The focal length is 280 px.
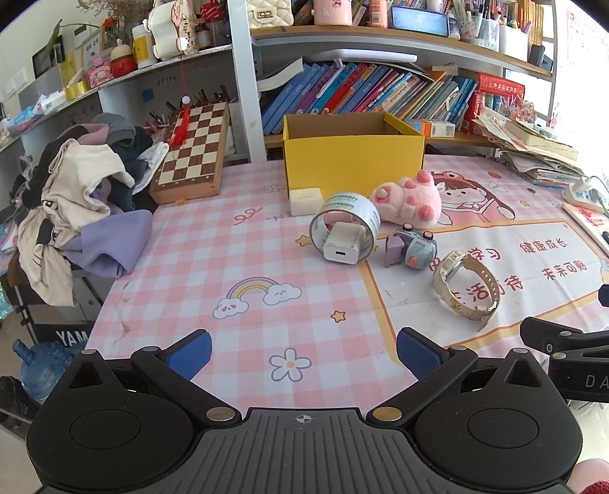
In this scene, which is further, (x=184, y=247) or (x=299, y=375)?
(x=184, y=247)

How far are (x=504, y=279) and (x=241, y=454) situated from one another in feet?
1.282

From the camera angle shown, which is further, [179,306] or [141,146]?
[141,146]

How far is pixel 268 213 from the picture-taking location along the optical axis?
468mm

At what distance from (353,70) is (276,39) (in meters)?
0.216

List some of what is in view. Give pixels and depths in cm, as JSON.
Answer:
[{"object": "table", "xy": [198, 266], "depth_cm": 37.7}]

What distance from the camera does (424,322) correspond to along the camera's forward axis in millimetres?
283

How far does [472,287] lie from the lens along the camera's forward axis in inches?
12.29

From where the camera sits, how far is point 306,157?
1.407 feet

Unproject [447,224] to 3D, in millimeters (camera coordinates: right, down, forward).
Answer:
(228, -61, 416)

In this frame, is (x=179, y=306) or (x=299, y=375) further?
(x=179, y=306)

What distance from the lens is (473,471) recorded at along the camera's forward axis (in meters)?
0.036

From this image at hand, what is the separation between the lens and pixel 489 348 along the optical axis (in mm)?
245

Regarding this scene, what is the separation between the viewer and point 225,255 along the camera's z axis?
390 mm

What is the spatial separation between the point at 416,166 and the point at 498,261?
0.216 metres

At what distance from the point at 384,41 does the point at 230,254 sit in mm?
681

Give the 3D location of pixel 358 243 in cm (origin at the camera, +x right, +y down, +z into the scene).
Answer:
(6.4, -2.3, 33.7)

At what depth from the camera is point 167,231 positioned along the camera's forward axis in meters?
0.452
